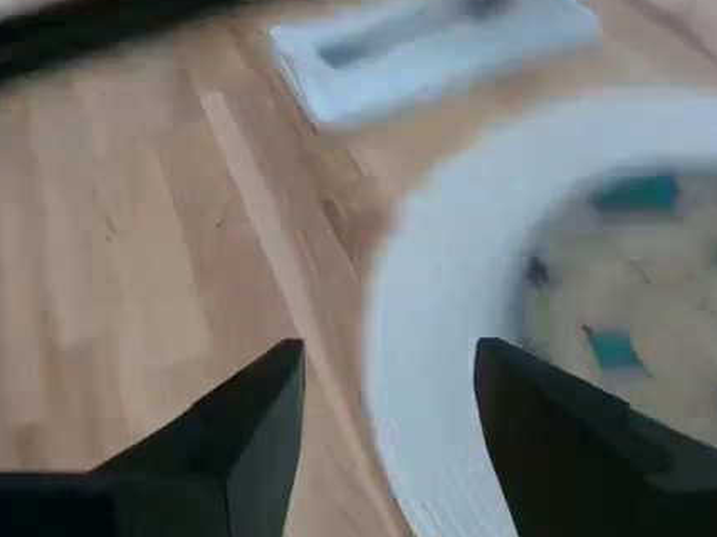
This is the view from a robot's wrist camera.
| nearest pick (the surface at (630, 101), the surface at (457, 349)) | The surface at (457, 349). |
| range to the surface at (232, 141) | 0.39 m. |
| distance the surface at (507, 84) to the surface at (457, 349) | 0.21 m. |
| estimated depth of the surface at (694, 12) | 0.43 m. |
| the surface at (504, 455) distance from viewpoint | 0.09 m. |
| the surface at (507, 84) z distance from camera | 0.40 m. |
